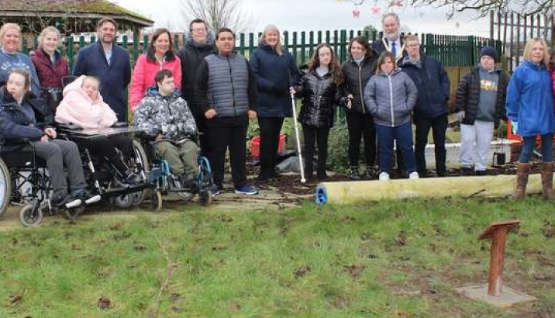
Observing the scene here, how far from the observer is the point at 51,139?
6.34 m

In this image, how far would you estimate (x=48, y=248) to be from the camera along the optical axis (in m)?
5.31

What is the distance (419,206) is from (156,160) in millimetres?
2447

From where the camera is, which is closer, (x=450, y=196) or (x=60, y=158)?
(x=60, y=158)

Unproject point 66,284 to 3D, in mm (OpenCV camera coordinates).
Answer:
(-1265, 749, 4496)

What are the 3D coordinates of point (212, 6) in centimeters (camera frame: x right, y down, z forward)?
(-259, -603, 2939)

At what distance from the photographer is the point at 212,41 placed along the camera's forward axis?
8027 mm

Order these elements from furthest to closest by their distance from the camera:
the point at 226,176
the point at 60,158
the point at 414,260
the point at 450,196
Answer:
1. the point at 226,176
2. the point at 450,196
3. the point at 60,158
4. the point at 414,260

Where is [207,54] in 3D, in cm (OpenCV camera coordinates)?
(-74, -110, 788)

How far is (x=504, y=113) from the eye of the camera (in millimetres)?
8686

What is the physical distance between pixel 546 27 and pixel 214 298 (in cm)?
1408

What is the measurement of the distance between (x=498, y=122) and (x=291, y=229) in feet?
13.2

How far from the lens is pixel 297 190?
795cm

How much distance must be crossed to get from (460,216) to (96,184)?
3151mm

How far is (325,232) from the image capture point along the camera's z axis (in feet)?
19.2

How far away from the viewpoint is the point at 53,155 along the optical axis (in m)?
6.16

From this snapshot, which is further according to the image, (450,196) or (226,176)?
(226,176)

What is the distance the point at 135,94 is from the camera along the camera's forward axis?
737 cm

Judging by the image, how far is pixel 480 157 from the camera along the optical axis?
28.5 feet

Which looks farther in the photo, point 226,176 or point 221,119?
point 226,176

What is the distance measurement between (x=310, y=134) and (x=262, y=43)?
3.85 ft

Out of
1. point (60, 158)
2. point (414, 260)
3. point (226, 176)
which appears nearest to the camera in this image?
point (414, 260)

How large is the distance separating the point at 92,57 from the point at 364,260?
11.9 ft
